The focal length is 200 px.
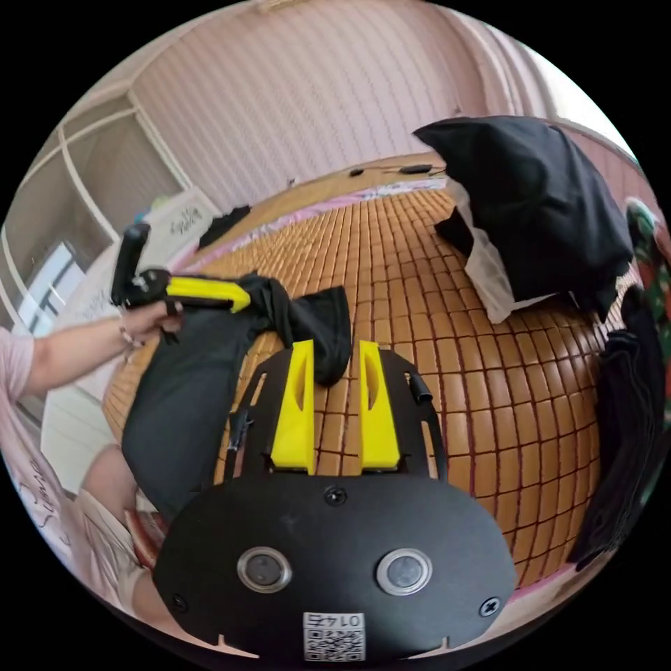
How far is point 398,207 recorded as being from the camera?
0.427 m

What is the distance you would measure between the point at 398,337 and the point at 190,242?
6.124 feet

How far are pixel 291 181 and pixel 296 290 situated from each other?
162.6 cm

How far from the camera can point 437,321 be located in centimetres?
21.2

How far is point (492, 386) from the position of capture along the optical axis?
0.153m

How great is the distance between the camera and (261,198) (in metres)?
1.442

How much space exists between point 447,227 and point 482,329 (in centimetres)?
21.1

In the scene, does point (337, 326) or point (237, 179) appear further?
point (237, 179)

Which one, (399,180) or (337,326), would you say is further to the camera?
(399,180)

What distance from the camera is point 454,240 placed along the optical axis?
26.6cm

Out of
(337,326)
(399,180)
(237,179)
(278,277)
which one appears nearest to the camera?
(337,326)

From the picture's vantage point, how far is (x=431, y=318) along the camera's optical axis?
0.718ft

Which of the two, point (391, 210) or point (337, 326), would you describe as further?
point (391, 210)

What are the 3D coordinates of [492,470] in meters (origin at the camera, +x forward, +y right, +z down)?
(0.113, 0.133, 0.109)

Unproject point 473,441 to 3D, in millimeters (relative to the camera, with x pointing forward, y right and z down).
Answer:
(135, 121, 87)

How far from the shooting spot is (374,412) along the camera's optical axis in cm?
7.3

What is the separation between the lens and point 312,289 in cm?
33.5

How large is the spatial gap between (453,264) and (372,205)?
0.380m

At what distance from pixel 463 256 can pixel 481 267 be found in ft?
0.310

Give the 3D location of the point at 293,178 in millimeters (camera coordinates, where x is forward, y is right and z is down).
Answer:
(1289, -366, -1377)

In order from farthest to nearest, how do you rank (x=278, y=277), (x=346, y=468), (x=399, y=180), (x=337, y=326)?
(x=399, y=180) → (x=278, y=277) → (x=337, y=326) → (x=346, y=468)

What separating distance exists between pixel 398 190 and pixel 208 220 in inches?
69.72

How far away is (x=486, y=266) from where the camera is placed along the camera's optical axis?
0.178m
